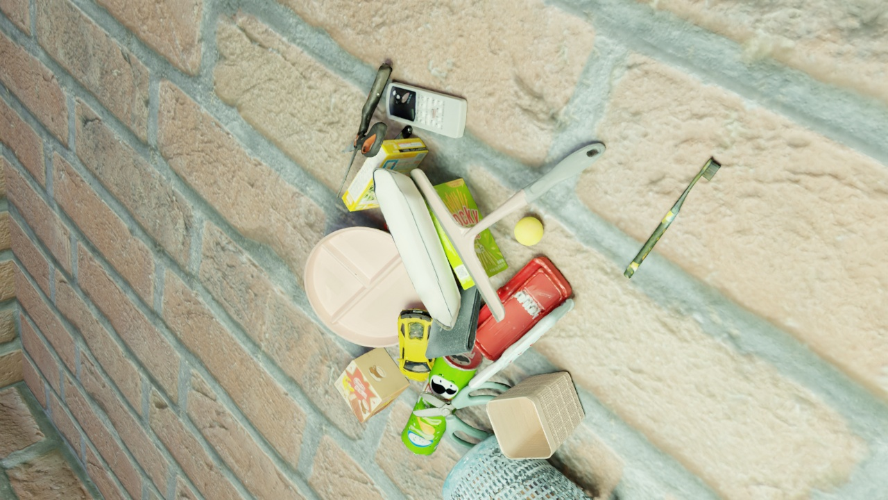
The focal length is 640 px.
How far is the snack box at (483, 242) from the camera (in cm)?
94.1
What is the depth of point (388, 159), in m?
0.996
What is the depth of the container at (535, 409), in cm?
92.0
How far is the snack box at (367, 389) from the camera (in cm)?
118.5
